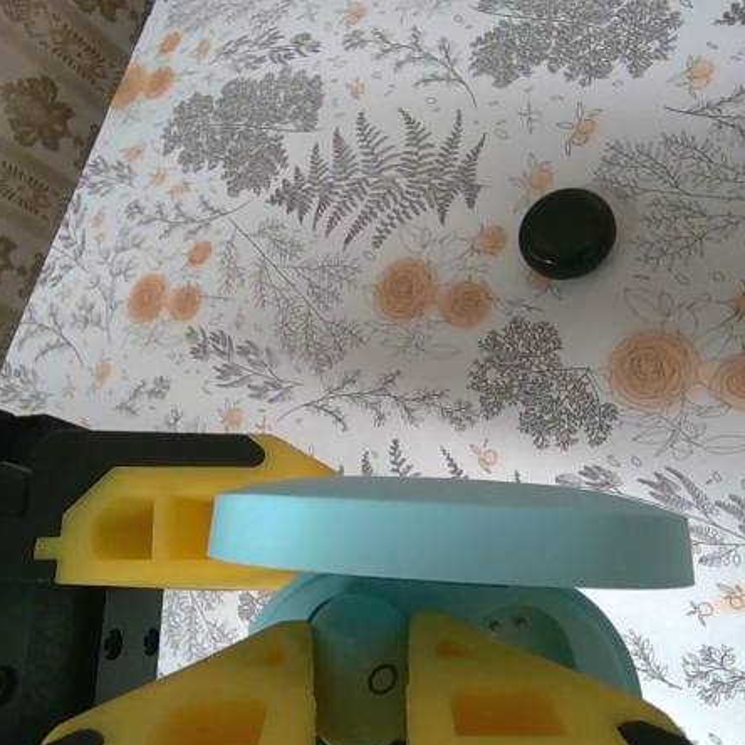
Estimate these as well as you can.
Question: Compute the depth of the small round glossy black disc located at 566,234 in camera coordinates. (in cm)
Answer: About 34 cm

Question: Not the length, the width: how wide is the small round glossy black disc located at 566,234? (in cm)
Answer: About 5 cm

